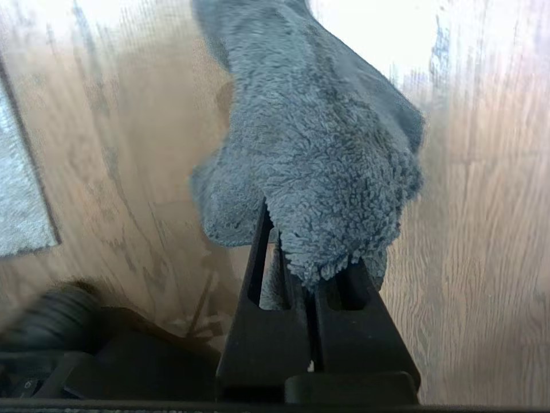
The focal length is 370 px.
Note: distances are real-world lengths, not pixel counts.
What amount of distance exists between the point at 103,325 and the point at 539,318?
65.9cm

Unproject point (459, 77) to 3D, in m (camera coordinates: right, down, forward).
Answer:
(0.217, -0.152, 0.433)

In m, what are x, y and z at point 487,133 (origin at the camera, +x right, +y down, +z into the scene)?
(0.264, -0.091, 0.460)

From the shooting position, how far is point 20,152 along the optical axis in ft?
1.473

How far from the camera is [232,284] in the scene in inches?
21.01

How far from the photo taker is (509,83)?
437mm

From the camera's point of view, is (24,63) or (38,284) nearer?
(24,63)

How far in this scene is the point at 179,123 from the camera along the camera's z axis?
44.7 centimetres

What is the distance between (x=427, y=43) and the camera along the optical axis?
41.8 centimetres

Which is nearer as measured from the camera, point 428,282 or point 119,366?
point 119,366

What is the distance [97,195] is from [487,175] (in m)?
0.515

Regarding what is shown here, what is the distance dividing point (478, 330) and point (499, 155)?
0.282 m

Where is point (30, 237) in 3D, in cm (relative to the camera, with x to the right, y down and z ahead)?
(-33.2, 4.1, 48.1)

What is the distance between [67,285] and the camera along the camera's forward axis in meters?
0.517

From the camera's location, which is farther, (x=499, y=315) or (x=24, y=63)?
(x=499, y=315)

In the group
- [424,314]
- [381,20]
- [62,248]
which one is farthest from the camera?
[424,314]

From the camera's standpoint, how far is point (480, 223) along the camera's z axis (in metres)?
0.506

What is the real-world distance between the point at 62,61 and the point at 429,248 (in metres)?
0.529

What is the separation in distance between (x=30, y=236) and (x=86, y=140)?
0.514 ft

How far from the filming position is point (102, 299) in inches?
21.29

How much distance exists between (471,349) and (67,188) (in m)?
0.653

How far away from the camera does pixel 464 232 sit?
0.510 m

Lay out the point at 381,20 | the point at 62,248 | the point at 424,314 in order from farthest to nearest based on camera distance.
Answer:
the point at 424,314
the point at 62,248
the point at 381,20
